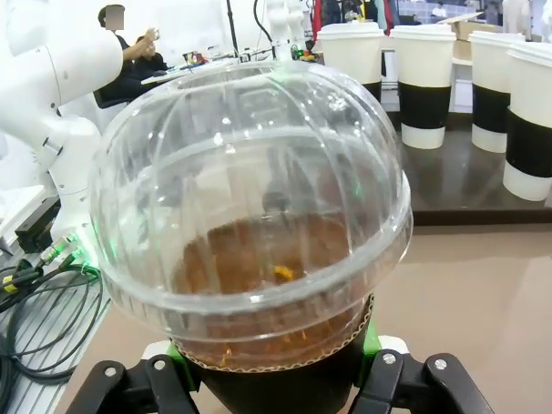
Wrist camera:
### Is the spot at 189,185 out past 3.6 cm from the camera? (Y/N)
Y

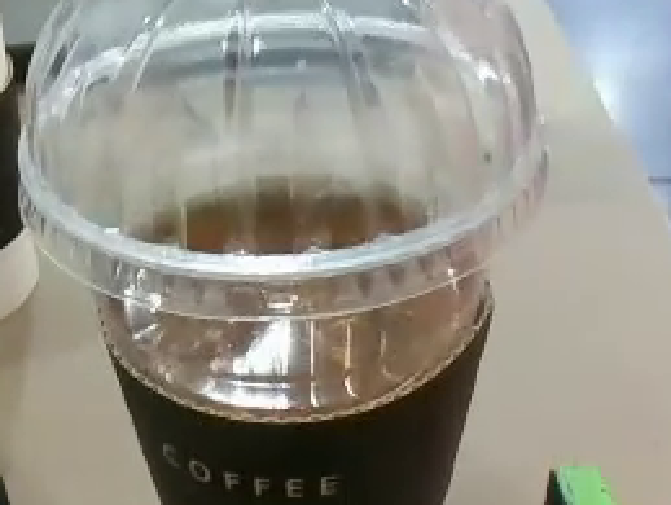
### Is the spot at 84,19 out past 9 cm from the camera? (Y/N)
Y

